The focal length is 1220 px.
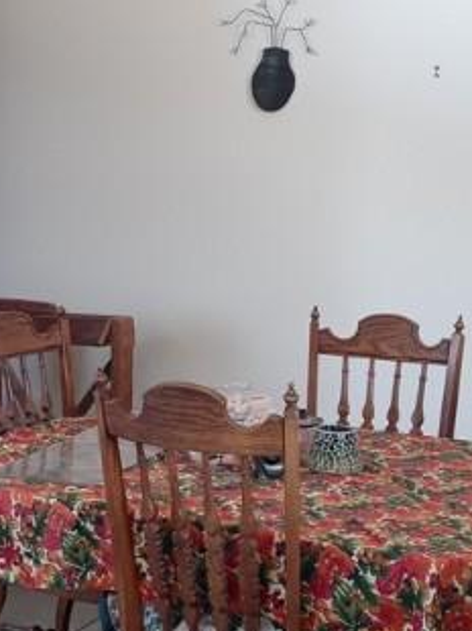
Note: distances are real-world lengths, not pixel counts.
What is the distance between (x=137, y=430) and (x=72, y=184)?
2.37 metres

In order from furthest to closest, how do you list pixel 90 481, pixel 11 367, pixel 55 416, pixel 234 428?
pixel 55 416 > pixel 11 367 > pixel 90 481 > pixel 234 428

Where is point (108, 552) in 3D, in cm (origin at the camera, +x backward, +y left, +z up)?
(-250, 26, -49)

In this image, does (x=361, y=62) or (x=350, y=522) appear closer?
(x=350, y=522)

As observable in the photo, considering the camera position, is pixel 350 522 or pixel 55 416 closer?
pixel 350 522

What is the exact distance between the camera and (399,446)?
298 centimetres

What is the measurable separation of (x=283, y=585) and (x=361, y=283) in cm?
186

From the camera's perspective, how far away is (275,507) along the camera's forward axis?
2.41 m

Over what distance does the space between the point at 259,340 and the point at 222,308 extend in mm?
174

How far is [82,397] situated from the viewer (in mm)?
4241

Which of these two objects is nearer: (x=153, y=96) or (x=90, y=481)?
(x=90, y=481)

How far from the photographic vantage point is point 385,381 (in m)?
3.94

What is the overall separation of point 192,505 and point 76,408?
54.0 inches

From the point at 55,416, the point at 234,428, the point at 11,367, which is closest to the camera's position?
the point at 234,428

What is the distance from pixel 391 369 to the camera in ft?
13.2

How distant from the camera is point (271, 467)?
2.68 metres

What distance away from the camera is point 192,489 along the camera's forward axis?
99.7 inches

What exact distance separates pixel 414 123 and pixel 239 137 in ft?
2.01

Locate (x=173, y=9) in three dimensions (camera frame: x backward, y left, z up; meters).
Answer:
(-4.23, 0.22, 1.07)

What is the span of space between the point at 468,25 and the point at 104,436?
2.15 m

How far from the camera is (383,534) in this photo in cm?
229

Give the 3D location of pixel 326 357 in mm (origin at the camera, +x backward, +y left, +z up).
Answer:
(-4108, -301, -139)

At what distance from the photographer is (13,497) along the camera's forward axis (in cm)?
256
